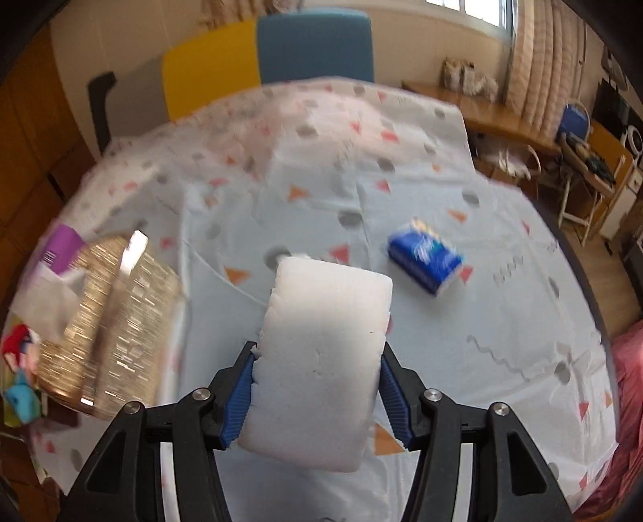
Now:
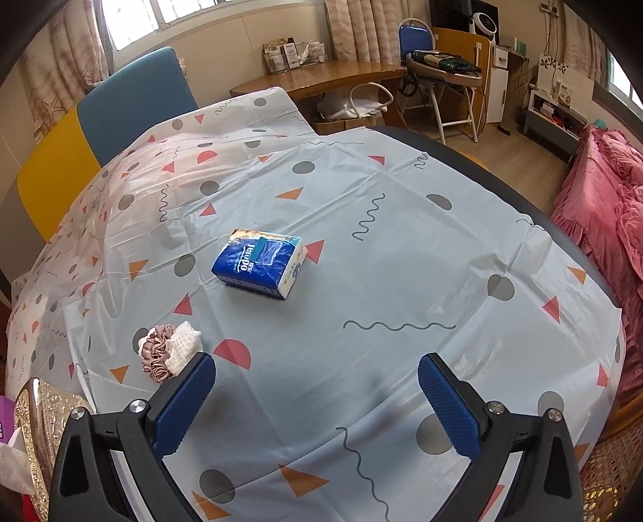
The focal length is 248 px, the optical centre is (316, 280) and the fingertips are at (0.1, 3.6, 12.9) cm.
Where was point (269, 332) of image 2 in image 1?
[415, 315]
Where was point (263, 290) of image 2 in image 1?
[425, 281]
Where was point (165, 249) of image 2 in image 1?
[332, 194]
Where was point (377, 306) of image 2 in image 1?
[492, 339]
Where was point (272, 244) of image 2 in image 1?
[447, 250]
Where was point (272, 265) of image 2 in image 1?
[444, 268]
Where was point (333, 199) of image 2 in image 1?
[487, 239]
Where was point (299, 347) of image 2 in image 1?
[433, 338]
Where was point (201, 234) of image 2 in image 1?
[372, 202]
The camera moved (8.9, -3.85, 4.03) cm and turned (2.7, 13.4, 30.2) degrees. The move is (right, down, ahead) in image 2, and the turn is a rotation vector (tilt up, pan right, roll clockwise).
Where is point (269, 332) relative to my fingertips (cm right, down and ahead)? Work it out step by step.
Match in image 1: (415, 315)
Lens distortion: too large to triangulate
Estimated depth ≈ 20.3 cm
Right of the camera ≈ -4.0 cm
Down from the camera ≈ 4.4 cm
Offset = (right, down, depth) − fingertips = (-4.0, 4.4, 20.3) − (0.1, 3.6, 12.9) = (-4.1, 0.8, 7.4) cm
Between the fingers? no
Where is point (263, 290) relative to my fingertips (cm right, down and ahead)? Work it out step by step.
Match in image 1: (425, 281)
Lens distortion: too large to triangulate
Estimated depth ≈ 21.2 cm
Right of the camera = (x − centre x) × depth / focal length = (263 − 316) × 21.2 / 248 = -4.5 cm
Down from the camera = (y − centre y) × depth / focal length = (290 − 280) × 21.2 / 248 = 0.9 cm
Offset = (right, down, depth) − fingertips = (-4.5, 0.9, 21.2) − (0.1, 3.6, 12.9) = (-4.6, -2.7, 8.3) cm
Between the fingers? no
